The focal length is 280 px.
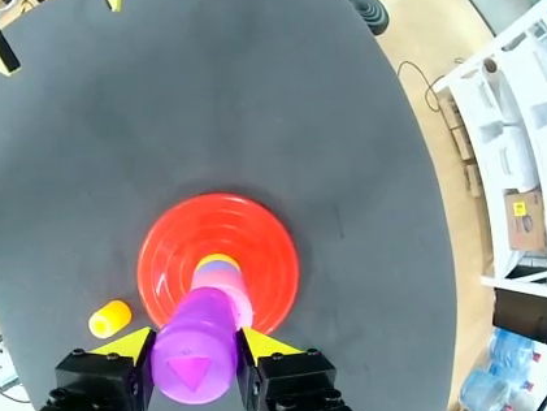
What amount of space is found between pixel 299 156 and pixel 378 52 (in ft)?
0.767

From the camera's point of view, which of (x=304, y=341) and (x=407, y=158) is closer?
(x=304, y=341)

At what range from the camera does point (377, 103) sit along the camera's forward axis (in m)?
0.344

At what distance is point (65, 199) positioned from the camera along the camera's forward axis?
259 millimetres

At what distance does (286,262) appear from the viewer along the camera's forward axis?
27.9 centimetres

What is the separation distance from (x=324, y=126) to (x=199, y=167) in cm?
15.8

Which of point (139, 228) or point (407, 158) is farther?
point (407, 158)

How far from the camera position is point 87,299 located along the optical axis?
252mm

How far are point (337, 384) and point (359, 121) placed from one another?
33.5 cm

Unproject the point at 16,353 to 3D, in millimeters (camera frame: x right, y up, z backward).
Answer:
(-351, -209, -215)

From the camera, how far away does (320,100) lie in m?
0.329

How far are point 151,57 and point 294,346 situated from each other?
0.402 metres

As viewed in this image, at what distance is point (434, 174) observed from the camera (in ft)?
1.151

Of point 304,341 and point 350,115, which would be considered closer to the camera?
point 304,341

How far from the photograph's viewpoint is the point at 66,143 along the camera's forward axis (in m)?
0.266

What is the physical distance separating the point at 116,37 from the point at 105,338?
0.410 metres

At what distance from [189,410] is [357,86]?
47.4cm

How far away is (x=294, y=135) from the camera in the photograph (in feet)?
1.039

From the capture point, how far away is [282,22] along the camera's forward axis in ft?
1.100

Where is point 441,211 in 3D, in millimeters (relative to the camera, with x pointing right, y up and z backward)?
(248, -2, -347)

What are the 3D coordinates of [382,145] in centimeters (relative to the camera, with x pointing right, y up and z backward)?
(14.7, 8.0, -33.8)
